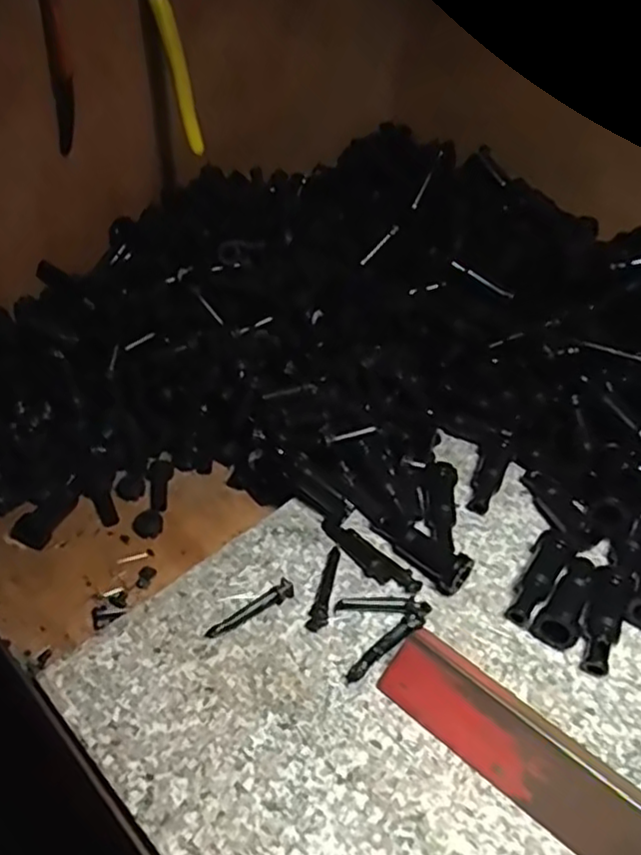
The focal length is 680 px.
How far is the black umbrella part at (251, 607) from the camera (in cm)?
39.4
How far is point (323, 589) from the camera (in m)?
0.405
